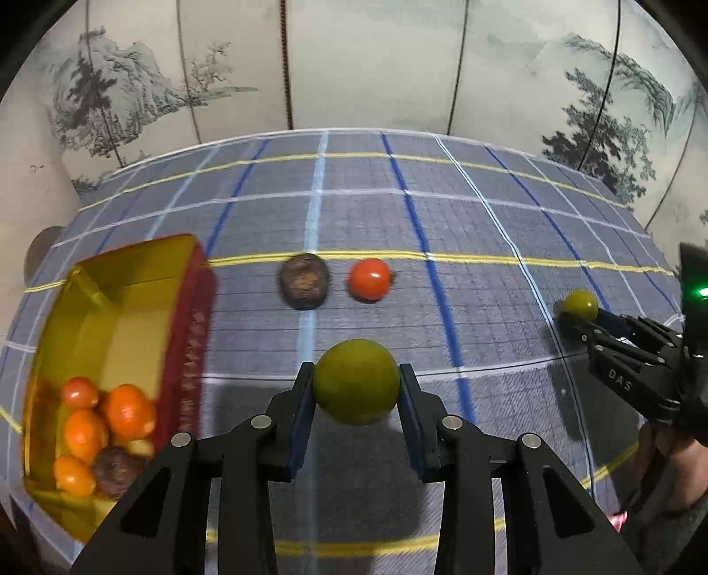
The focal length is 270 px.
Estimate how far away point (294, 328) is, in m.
0.190
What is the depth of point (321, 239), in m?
0.246
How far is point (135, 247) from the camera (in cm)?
17.6
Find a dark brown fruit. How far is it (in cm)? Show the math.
Pixel: (303, 276)
Edge pixels: (303, 253), (303, 309)
Size in pixels = 309 − 253 = 56 px
Real size ≈ 4.0 cm
Distance from the camera = focal length × real size / size in pixels = 270 × 4.0 / 56 = 19.3 cm
